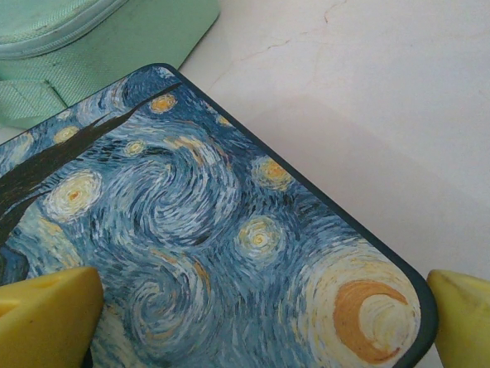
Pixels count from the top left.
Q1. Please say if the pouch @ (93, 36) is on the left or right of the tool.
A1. left

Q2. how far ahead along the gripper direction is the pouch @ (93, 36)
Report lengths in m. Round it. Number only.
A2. 0.16

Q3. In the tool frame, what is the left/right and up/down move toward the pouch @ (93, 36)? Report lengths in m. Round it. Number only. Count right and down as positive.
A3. (-0.11, -0.05)

